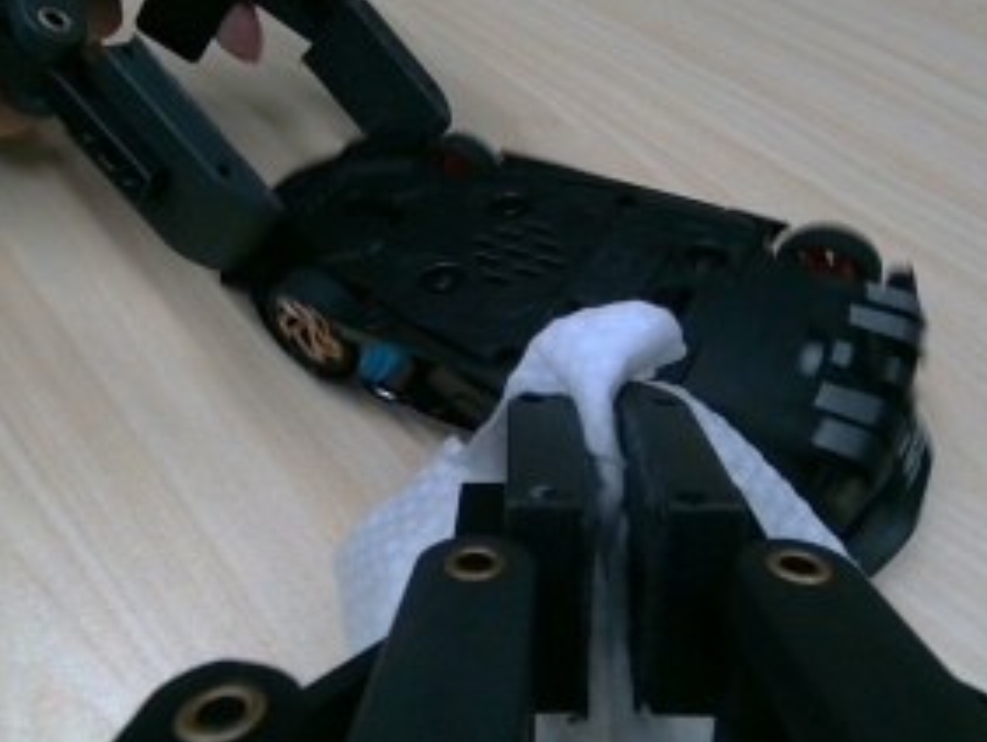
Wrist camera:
A grasp on the wheel at (x=299, y=306) requires a jaw opening of about 23 millimetres.
